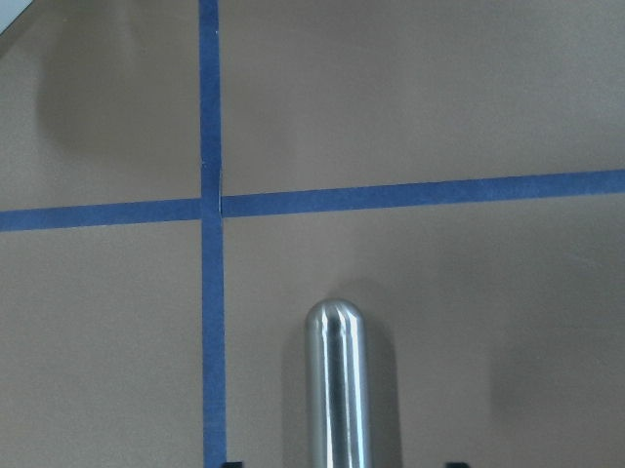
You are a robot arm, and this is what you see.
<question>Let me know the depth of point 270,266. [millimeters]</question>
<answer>About 197 millimeters</answer>
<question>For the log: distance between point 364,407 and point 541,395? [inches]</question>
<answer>About 2.7 inches</answer>
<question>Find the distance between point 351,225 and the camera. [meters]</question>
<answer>About 0.195 meters</answer>
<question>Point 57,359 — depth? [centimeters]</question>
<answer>About 20.3 centimeters</answer>
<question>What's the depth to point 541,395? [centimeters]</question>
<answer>About 17.8 centimeters</answer>
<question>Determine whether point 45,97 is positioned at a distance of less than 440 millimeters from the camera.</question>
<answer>Yes</answer>
